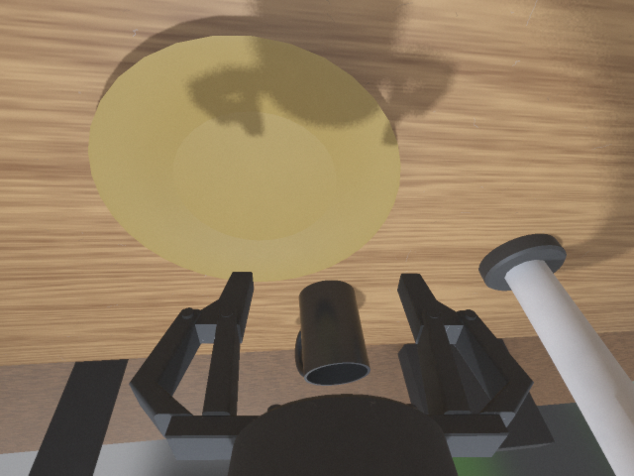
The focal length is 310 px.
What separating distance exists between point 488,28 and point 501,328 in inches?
19.91

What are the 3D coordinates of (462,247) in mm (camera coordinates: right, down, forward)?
(165, 11, 350)

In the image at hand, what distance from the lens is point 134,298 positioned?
36.4 centimetres

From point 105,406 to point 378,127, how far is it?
1784 mm

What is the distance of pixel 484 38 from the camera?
0.623 ft

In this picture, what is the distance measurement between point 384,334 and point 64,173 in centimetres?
46.2

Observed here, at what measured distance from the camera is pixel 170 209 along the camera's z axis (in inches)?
10.14

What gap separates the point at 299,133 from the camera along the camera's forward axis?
0.221 meters

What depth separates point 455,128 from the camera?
0.770 feet

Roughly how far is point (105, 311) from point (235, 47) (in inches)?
14.19

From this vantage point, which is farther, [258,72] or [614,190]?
[614,190]

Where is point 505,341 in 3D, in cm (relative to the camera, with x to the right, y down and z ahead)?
(146.8, 80.5, 239.6)

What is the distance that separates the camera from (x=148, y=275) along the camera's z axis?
1.091ft

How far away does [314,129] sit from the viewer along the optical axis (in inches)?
8.60

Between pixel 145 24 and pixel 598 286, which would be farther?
pixel 598 286

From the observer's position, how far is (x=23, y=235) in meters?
0.273

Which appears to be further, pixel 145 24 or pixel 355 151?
pixel 355 151
